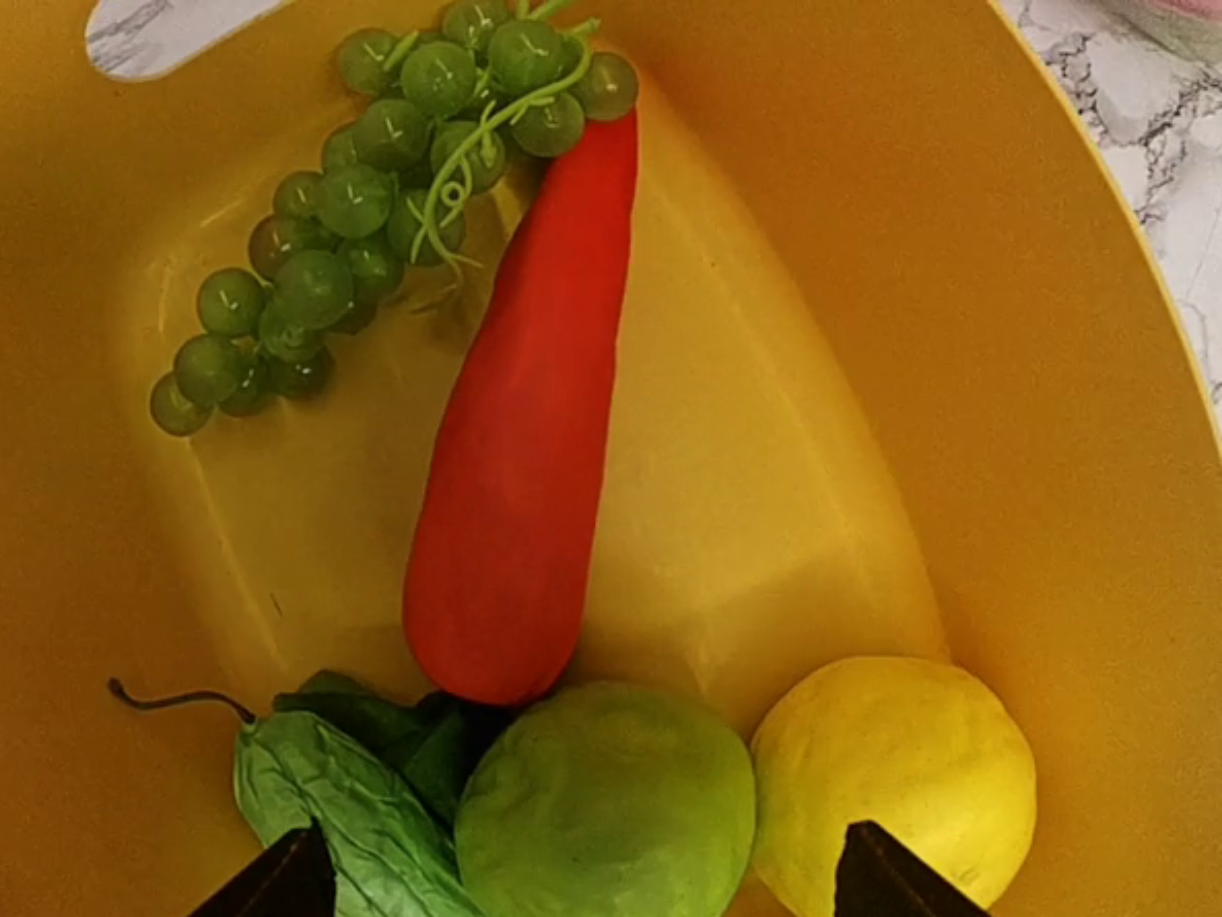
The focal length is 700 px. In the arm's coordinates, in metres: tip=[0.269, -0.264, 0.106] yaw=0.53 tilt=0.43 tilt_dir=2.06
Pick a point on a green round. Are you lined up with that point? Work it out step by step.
Green round: at (606, 819)
Where the gripper would land: (578, 780)
Offset right in the picture: about 0.005 m
Offset up in the picture: about -0.007 m
Picture right, in the arm's axes = (cos(yaw), sin(yaw)) = (cos(0.53), sin(0.53)) = (0.863, 0.506)
Picture up, in the arm's axes = (-sin(yaw), cos(yaw)) = (-0.506, 0.863)
Move = offset right * picture right + offset up * picture up = 0.005 * (0.863, 0.506) + (-0.007) * (-0.506, 0.863) = (0.008, -0.004) m
Goal = tip + move = (0.269, -0.264) + (0.008, -0.004) = (0.277, -0.268) m
Length of the move = sqrt(0.008^2 + (-0.004)^2) = 0.009 m
Lined up (within 0.02 m)? 0.009 < 0.02, so yes
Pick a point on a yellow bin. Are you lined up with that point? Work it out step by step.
Yellow bin: at (913, 427)
Where the gripper would land: (578, 780)
Offset right in the picture: about 0.086 m
Offset up in the picture: about 0.071 m
Picture right, in the arm's axes = (cos(yaw), sin(yaw)) = (cos(0.53), sin(0.53)) = (0.863, 0.506)
Picture up, in the arm's axes = (-sin(yaw), cos(yaw)) = (-0.506, 0.863)
Move = offset right * picture right + offset up * picture up = 0.086 * (0.863, 0.506) + 0.071 * (-0.506, 0.863) = (0.038, 0.105) m
Goal = tip + move = (0.269, -0.264) + (0.038, 0.105) = (0.307, -0.159) m
Length of the move = sqrt(0.038^2 + 0.105^2) = 0.112 m
Lined up (within 0.02 m)? 0.112 >= 0.02, so no
